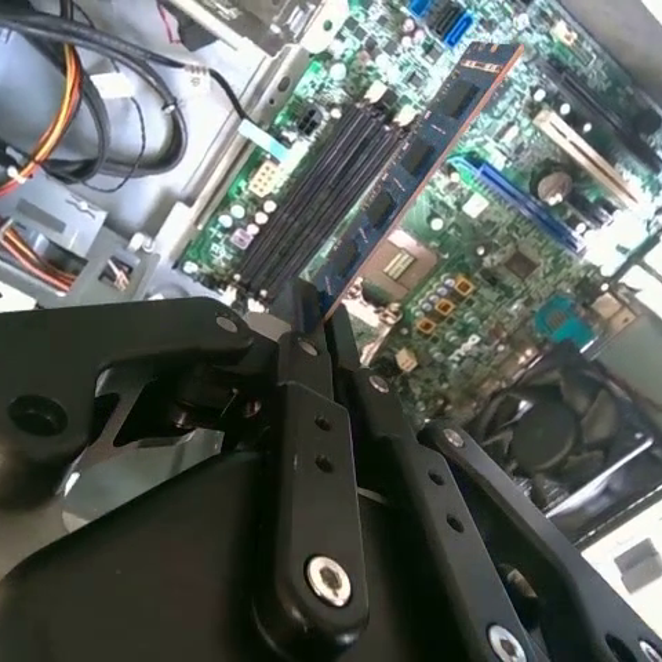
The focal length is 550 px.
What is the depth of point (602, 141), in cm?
31.3
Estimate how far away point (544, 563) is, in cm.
8.9
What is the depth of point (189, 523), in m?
0.070
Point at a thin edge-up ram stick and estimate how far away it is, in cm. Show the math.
Pixel: (483, 65)
Opposite edges: (319, 293), (499, 44)
Apparent size = sqrt((499 - 319)**2 + (293 - 44)**2) = 307 px
True size ~ 7.5 cm
Distance = focal length * true size / apparent size = 550 * 7.5 / 307 = 13.4 cm
